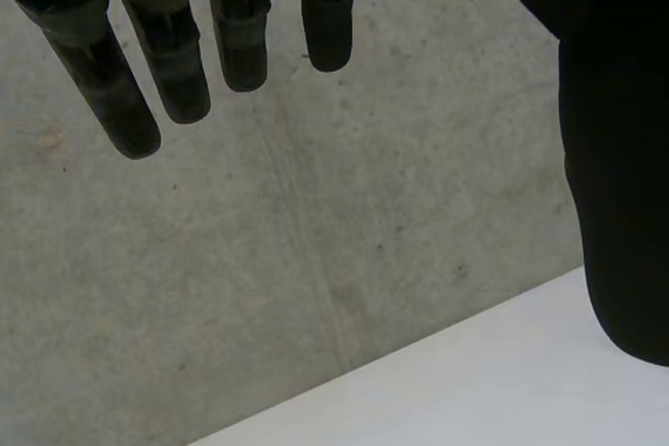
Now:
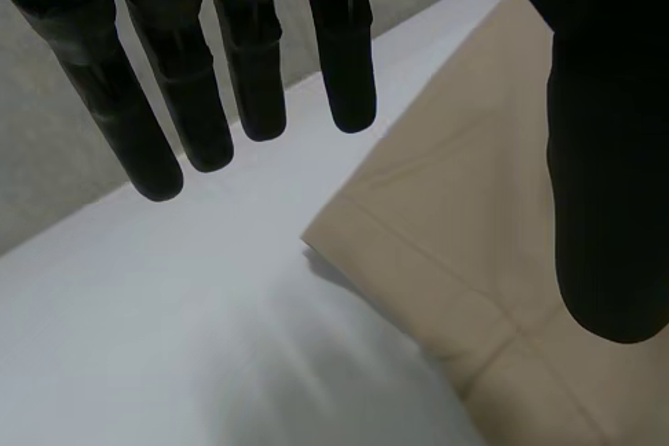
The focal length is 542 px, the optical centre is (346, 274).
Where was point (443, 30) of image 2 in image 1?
[458, 367]
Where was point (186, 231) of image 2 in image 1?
out of view
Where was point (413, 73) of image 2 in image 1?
[426, 421]
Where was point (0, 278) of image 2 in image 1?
out of view
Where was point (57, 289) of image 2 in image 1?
out of view
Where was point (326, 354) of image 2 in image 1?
out of view
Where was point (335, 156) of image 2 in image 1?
out of view
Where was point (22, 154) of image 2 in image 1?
[59, 431]
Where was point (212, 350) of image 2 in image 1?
out of view
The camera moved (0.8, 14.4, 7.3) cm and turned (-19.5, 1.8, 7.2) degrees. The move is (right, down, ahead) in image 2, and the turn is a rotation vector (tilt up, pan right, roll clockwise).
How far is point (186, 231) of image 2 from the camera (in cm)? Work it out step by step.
Same point in image 1: out of view, so can't triangulate
Depth by eye ≈ 43.8 cm
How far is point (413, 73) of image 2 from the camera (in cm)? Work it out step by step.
Same point in image 1: (426, 421)
Lens distortion: small
Without the rotation = (426, 421) rotated by (19.5, -1.8, -7.2) degrees = (412, 224)
Disparity in y = 224 - 73 = 151 px
Pixels from centre = 224 - 274 = -50 px
Depth = (focal length * move down - pixels from centre * move ahead) / disparity = (542 * 14.4 - (-50) * 7.3) / 151 = (7804.8 - (-365)) / 151 = 8169.8 / 151 = 54.1 cm
